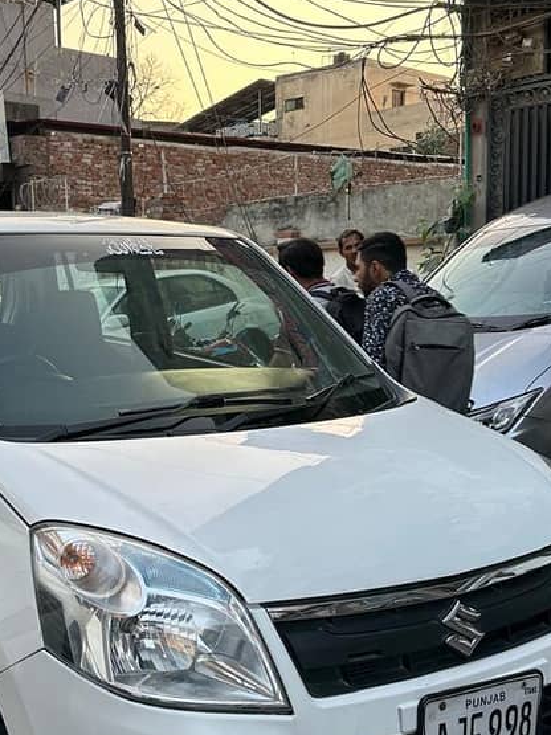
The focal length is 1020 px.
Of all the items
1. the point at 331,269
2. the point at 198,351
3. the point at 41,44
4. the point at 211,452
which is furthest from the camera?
the point at 41,44

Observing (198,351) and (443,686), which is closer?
(443,686)

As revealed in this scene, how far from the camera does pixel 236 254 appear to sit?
3703mm

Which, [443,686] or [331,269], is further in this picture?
[331,269]

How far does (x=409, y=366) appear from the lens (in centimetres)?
459

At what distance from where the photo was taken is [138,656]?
1.99 m

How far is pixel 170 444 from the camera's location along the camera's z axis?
2.54 metres

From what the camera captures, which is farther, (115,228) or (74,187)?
(74,187)

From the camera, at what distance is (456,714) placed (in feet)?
6.91

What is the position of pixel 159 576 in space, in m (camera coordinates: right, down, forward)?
(-0.24, 0.43, 2.05)

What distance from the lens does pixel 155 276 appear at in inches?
134

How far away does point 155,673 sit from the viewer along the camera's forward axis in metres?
1.98

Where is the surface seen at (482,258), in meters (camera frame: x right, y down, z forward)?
(1.41, -0.74, 7.14)

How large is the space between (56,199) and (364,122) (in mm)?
21237

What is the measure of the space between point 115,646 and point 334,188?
54.0 ft

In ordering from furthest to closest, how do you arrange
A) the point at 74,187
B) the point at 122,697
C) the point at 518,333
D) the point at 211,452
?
the point at 74,187, the point at 518,333, the point at 211,452, the point at 122,697

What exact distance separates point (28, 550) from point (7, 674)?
10.6 inches

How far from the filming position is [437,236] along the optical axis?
12826 mm

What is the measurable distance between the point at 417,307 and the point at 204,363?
1782 mm

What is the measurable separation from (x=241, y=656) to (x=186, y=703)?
0.46 feet

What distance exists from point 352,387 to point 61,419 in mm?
985

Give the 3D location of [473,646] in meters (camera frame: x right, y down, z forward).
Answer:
(0.41, 0.58, 2.15)

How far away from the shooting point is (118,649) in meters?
1.99
